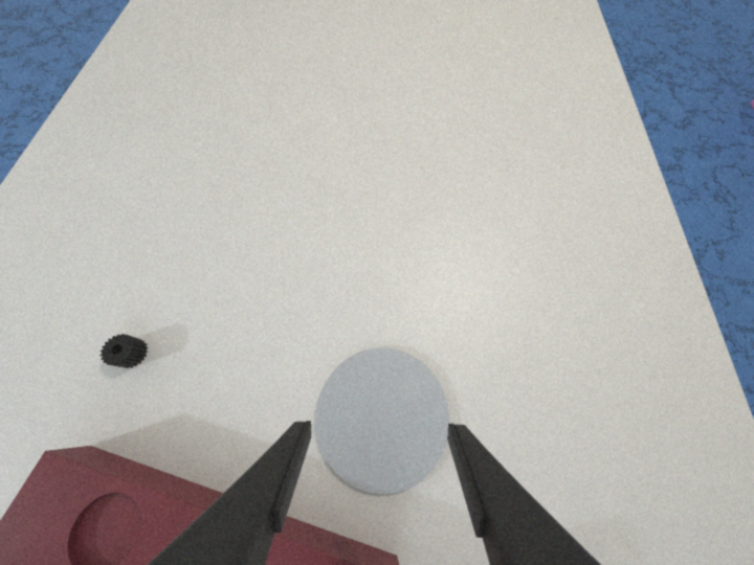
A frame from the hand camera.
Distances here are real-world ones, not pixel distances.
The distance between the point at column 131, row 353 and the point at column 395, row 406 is 7.2 in.
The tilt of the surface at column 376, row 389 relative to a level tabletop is 0 deg.
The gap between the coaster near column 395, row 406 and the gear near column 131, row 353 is 5.1 in.
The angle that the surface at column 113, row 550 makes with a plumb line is 90 deg.
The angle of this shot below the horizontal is 67 deg.
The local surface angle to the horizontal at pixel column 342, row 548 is 90 deg.
